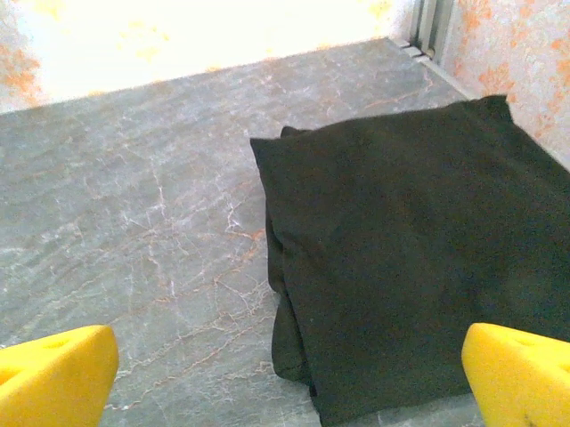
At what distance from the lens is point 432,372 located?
5.40 inches

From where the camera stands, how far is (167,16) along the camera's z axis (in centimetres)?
37.8

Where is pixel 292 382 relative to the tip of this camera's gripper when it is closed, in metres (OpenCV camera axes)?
(0.001, 0.045, 0.069)

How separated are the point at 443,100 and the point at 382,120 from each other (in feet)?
0.405

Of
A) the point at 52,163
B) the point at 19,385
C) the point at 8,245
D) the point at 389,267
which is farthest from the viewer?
the point at 52,163

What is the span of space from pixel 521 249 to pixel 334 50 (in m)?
0.332

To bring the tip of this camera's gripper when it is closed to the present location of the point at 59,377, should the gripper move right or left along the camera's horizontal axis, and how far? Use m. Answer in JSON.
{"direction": "left", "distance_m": 0.048}

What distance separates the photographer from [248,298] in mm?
195

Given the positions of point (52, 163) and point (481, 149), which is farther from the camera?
point (52, 163)

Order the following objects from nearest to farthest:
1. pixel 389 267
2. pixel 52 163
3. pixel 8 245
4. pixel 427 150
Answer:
pixel 389 267, pixel 427 150, pixel 8 245, pixel 52 163

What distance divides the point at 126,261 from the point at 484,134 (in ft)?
0.784

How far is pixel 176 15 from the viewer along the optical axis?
38.0 centimetres

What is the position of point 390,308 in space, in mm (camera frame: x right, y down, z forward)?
(43, 41, 147)

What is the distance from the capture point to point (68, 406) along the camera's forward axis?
7.5cm

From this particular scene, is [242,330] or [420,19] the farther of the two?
[420,19]

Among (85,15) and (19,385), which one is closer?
(19,385)

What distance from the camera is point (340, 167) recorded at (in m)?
0.202

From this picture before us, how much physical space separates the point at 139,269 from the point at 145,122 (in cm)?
17.9

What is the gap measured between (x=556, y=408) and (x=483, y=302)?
0.291 ft

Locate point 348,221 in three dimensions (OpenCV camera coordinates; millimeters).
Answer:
(30, 6, 177)

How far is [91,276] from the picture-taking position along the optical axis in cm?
21.6

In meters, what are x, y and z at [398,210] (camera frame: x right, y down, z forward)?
(0.055, 0.000, 0.175)

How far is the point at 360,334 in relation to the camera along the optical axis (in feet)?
0.469

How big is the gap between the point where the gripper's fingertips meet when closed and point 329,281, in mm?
68

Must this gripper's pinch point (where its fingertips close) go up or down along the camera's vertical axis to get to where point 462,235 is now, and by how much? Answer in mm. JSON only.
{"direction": "up", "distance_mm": 23}

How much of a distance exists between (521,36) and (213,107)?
305mm

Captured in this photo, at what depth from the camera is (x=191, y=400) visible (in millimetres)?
161
